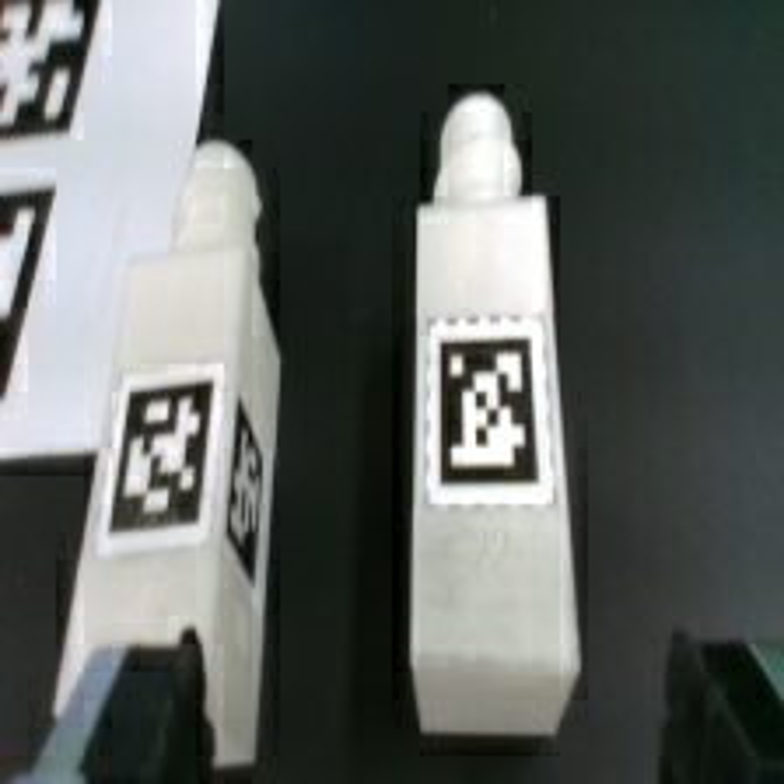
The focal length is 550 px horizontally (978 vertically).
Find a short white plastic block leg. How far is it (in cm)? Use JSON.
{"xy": [495, 617], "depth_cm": 10.3}
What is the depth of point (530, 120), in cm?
18.0
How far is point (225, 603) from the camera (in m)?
0.117
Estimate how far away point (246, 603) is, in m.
0.129
